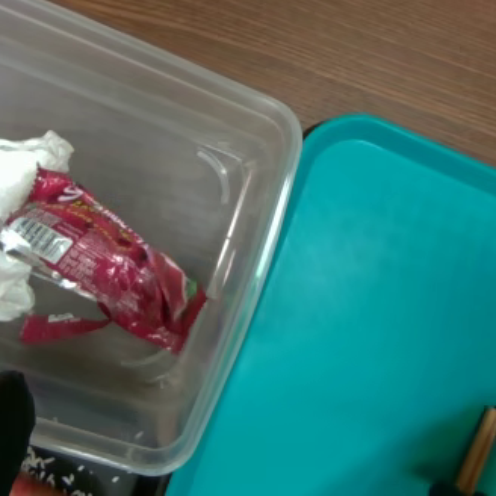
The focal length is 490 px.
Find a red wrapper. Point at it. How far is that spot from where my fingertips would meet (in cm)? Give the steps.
Where the fingertips would meet: pixel (262, 398), depth ≈ 9.5 cm
Red wrapper: pixel (65, 233), depth ≈ 25.0 cm
Forward = object depth - fingertip depth = 25.0 - 9.5 = 15.5 cm
Right of the fingertips ≈ -10.2 cm
Down from the fingertips ≈ -2.9 cm
Straight-line distance = √(forward² + right² + down²) = √(15.5² + (-10.2)² + (-2.9)²) = 18.8 cm
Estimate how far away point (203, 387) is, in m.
0.24
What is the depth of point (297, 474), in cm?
33.2
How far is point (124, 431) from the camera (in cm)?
29.4
